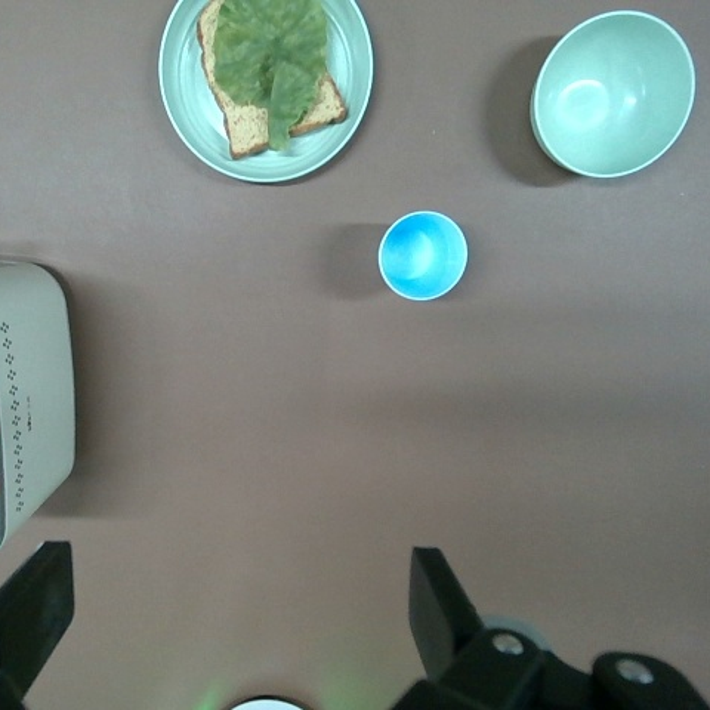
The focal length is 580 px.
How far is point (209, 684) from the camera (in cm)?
70.2
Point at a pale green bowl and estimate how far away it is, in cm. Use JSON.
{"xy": [614, 92], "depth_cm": 52.7}
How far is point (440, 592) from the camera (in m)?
0.12
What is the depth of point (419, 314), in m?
0.59
